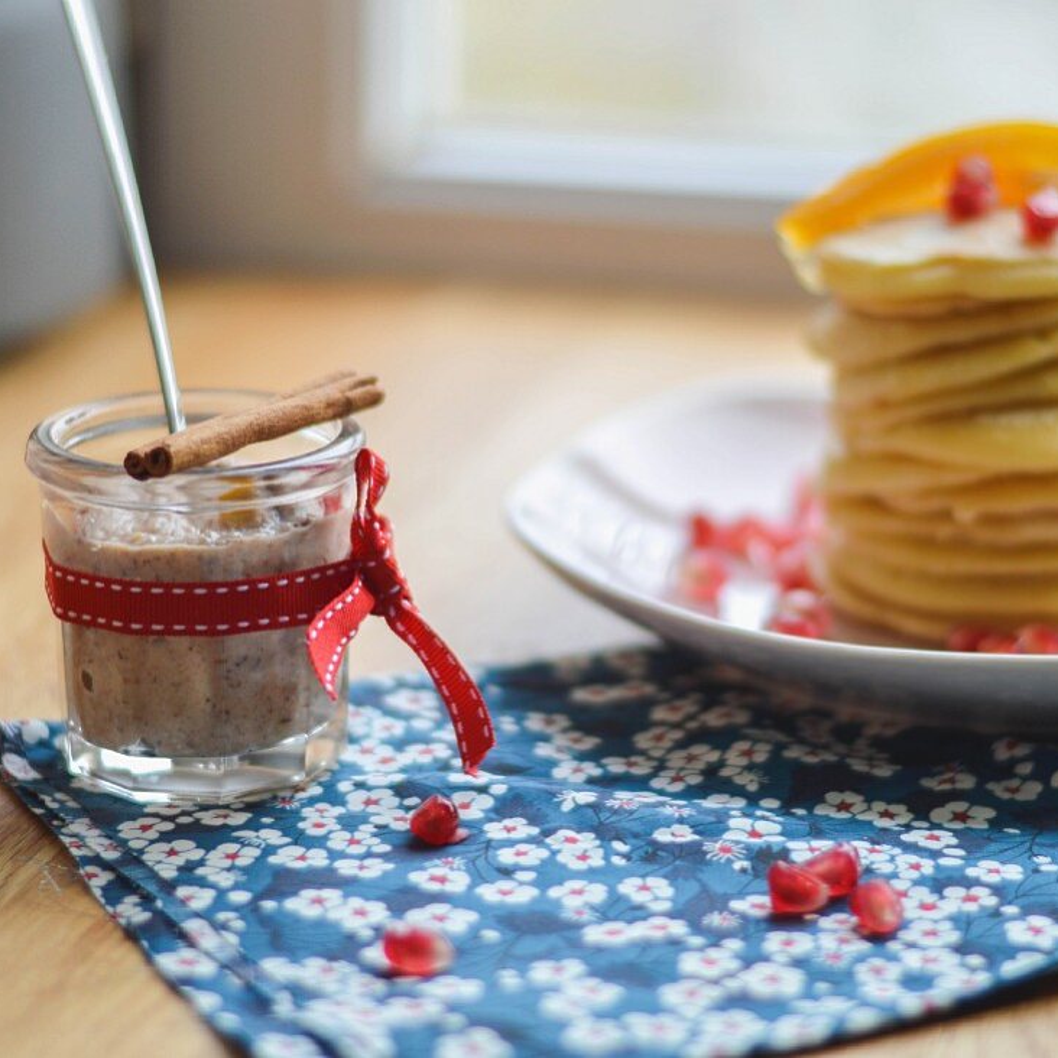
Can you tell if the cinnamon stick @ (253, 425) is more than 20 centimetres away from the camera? yep
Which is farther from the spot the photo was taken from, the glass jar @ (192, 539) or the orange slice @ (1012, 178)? the orange slice
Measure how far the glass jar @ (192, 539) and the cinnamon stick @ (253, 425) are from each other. 2.5 centimetres
